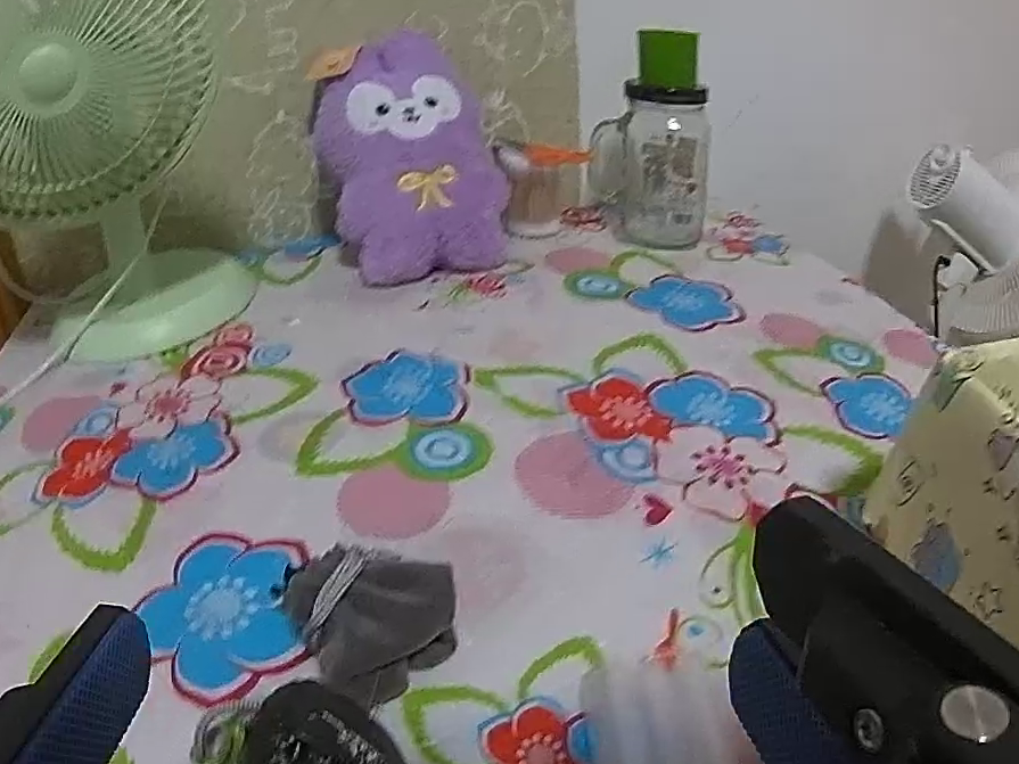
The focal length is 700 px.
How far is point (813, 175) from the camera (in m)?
0.719
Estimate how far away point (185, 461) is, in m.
0.361
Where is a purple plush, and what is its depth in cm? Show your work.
Location: (400, 138)
Edges: (335, 179), (483, 138)
Size in pixels = √((483 − 335)² + (179 − 138)²) = 154 px
Actual size ≈ 12.2 cm
Distance = focal length × actual size / size in pixels = 700 × 12.2 / 154 = 55.5 cm
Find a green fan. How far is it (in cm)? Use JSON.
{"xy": [58, 44], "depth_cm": 31.2}
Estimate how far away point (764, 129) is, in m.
0.677
